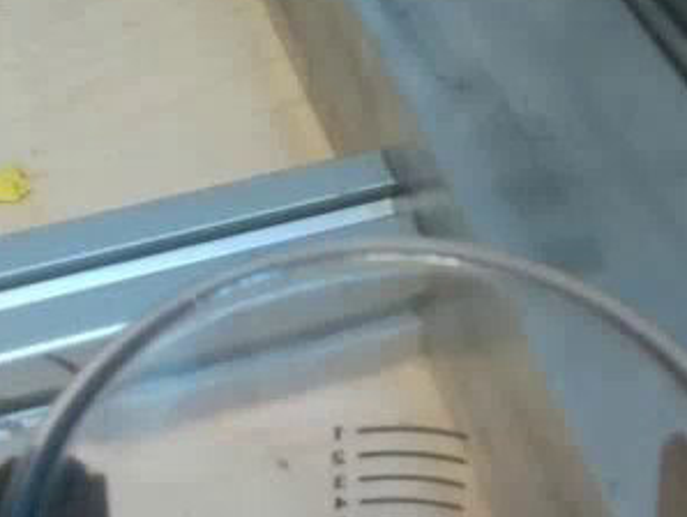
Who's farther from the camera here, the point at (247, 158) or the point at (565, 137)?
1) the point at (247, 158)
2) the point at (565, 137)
1
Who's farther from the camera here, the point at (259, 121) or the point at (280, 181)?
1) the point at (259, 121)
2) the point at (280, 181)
1
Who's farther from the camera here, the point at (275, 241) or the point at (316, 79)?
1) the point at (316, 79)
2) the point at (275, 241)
1
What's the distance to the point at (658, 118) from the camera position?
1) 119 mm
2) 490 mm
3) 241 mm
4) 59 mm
3
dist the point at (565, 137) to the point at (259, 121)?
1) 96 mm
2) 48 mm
1
